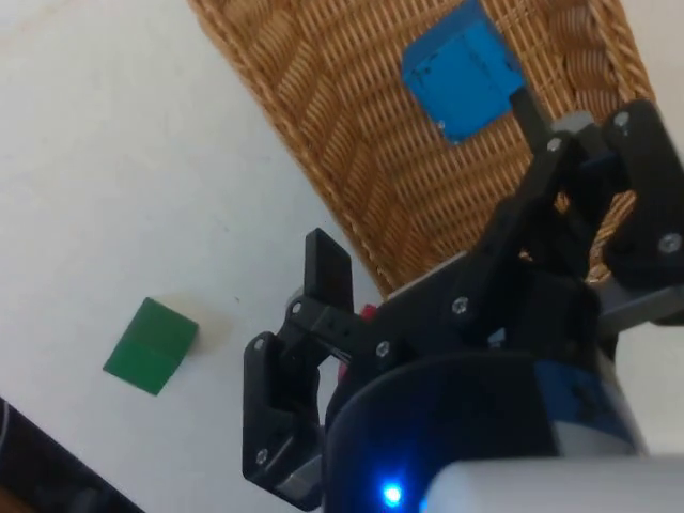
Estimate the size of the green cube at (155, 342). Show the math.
Actual size ≈ 6.6 cm
Endpoints: (131, 382), (174, 312)
Size in pixels = √((174 − 131)² + (382 − 312)²) = 82 px
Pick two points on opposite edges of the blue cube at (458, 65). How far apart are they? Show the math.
Actual size ≈ 6.0 cm
Endpoints: (432, 29), (496, 118)
Size in pixels = √((496 − 432)² + (118 − 29)²) = 110 px
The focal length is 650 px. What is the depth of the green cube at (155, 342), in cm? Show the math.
Distance from the camera = focal length × actual size ÷ size in pixels = 650 × 6.6 ÷ 82 = 52.3 cm
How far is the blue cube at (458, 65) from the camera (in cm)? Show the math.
Distance from the camera = focal length × actual size ÷ size in pixels = 650 × 6.0 ÷ 110 = 35.5 cm
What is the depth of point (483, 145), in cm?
42.0
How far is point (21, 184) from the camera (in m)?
0.497
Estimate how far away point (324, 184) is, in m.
0.391
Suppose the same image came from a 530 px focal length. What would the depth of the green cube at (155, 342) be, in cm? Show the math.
Distance from the camera = focal length × actual size ÷ size in pixels = 530 × 6.6 ÷ 82 = 42.7 cm
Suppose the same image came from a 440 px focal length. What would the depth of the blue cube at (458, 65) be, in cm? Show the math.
Distance from the camera = focal length × actual size ÷ size in pixels = 440 × 6.0 ÷ 110 = 24.0 cm
